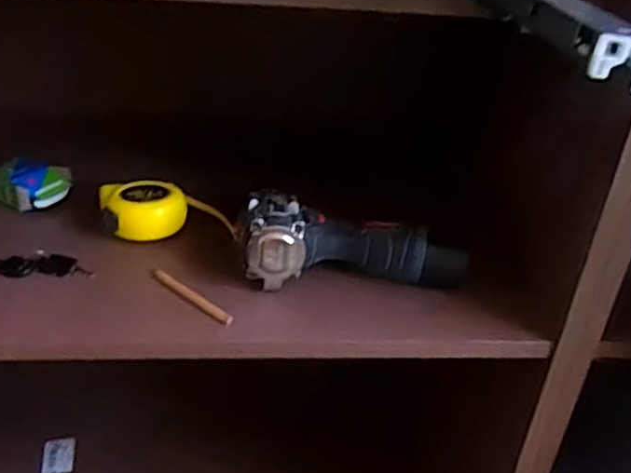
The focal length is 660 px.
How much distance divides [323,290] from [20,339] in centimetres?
25.9

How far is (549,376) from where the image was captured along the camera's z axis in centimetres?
57.4

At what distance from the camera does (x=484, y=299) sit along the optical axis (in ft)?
1.927

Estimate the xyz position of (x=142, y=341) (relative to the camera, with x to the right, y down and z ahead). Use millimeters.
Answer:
(-144, 87, 552)

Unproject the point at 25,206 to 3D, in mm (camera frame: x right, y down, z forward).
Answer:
(-294, -31, 671)

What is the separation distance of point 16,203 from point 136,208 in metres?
0.138

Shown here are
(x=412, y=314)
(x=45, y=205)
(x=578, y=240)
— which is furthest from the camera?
(x=45, y=205)

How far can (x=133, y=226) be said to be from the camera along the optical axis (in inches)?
24.82

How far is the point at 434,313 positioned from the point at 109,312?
11.30 inches

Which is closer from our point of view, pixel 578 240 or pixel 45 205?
pixel 578 240

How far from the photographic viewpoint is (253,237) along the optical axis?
1.868 feet

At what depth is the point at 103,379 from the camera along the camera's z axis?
0.980 meters

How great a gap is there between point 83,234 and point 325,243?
24.6 centimetres

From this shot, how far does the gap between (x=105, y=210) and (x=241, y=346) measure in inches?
7.99

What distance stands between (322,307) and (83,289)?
8.39 inches

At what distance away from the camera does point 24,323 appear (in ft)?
1.775

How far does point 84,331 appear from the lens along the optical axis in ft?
1.792

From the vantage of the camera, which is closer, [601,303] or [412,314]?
[601,303]

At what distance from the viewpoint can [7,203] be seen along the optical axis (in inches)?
26.84

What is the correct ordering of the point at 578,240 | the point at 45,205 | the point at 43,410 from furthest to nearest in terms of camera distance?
the point at 43,410 → the point at 45,205 → the point at 578,240

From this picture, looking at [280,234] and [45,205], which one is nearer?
[280,234]

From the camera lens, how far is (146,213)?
637mm

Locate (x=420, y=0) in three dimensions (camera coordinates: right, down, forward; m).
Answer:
(0.083, -0.187, 0.519)
